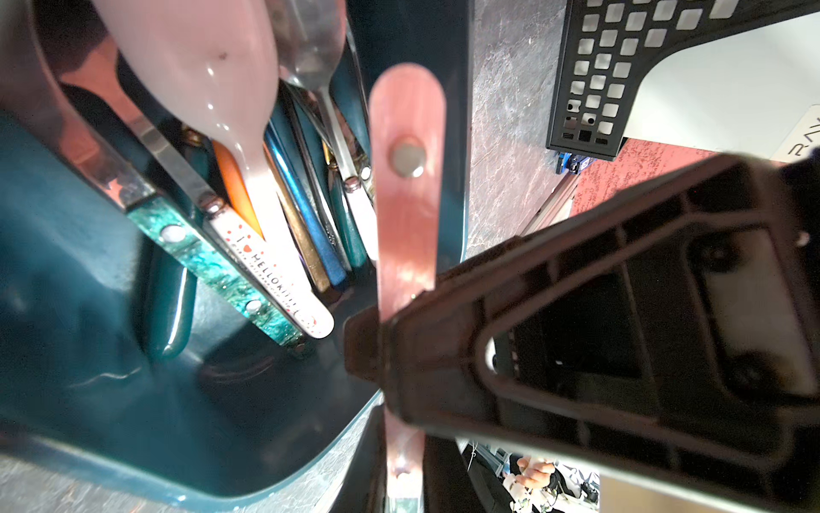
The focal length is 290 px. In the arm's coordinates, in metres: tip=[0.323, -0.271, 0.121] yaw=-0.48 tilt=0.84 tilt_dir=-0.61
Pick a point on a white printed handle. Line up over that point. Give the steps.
White printed handle: pixel (297, 302)
Going straight down, the gripper lands at: (288, 305)
Offset right in the picture ≈ 0.004 m
Offset up in the picture ≈ 0.000 m
Picture right, in the arm's axes = (cos(yaw), sin(yaw)) = (cos(-0.48), sin(-0.48)) = (0.887, -0.462)
Picture up, in the arm's axes = (-sin(yaw), cos(yaw)) = (0.462, 0.887)
Move = offset right × picture right + offset up × picture up = 0.004 × (0.887, -0.462) + 0.000 × (0.462, 0.887) = (0.004, -0.002) m
Goal = tip + move = (0.323, -0.271) + (0.004, -0.002) = (0.327, -0.273) m
Distance to move = √(0.004² + (-0.002)²) = 0.004 m
Lined up to begin with (within 0.02 m)? 0.004 < 0.02, so yes
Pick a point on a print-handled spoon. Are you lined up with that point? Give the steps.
Print-handled spoon: pixel (86, 70)
Going straight down, the gripper lands at: (288, 305)
Offset right in the picture ≈ -0.029 m
Offset up in the picture ≈ 0.092 m
Picture right, in the arm's axes = (cos(yaw), sin(yaw)) = (cos(-0.48), sin(-0.48)) = (0.887, -0.462)
Picture up, in the arm's axes = (-sin(yaw), cos(yaw)) = (0.462, 0.887)
Move = offset right × picture right + offset up × picture up = -0.029 × (0.887, -0.462) + 0.092 × (0.462, 0.887) = (0.017, 0.095) m
Goal = tip + move = (0.323, -0.271) + (0.017, 0.095) = (0.340, -0.176) m
Distance to move = √(0.017² + 0.095²) = 0.097 m
Lined up (within 0.02 m)? 0.097 ≥ 0.02, so no
